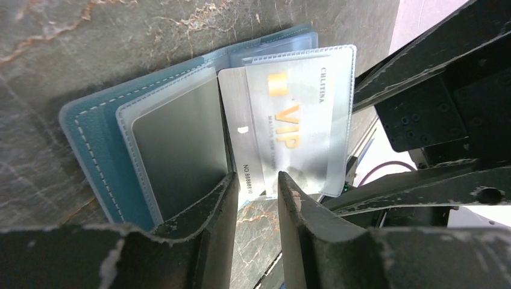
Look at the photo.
<question>State the position of the silver-grey plastic card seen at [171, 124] relative to the fingertips of the gripper as x, y, z values in meters, with the camera axes being x right, y down, z forward.</question>
<answer>(-0.033, -0.027, -0.047)</answer>
